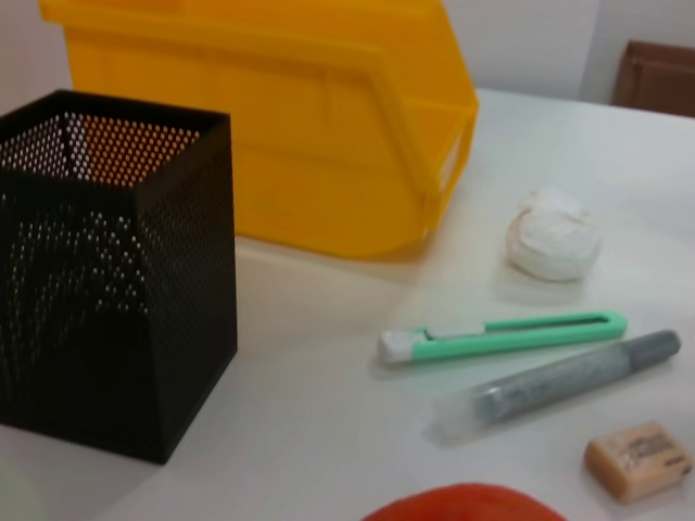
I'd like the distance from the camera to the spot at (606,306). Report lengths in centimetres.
36.0 centimetres

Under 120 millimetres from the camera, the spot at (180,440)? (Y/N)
N

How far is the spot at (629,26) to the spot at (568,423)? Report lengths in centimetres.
246.0 centimetres

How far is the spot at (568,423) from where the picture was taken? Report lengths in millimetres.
276 millimetres

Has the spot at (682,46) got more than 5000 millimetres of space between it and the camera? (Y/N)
N

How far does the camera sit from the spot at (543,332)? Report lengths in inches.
12.4 inches

